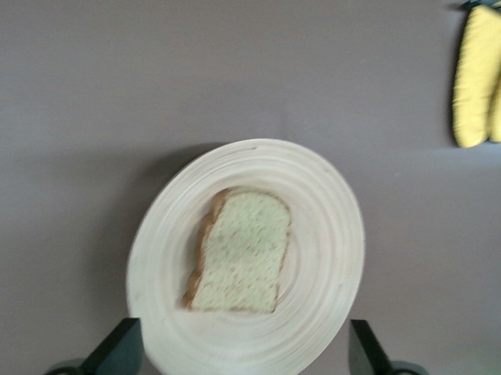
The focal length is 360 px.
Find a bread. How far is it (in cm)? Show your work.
Location: (243, 237)
Edge pixels: (228, 310), (252, 189)
Span in pixels = sqrt((252 - 228)**2 + (310 - 189)**2) = 123 px
Physical span ~ 14.2 cm
Depth = focal length * physical span / span in pixels = 360 * 14.2 / 123 = 41.6 cm
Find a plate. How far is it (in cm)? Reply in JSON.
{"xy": [216, 354], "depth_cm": 41.7}
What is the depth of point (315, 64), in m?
0.459
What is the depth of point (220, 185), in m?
0.386
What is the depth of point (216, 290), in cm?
39.5
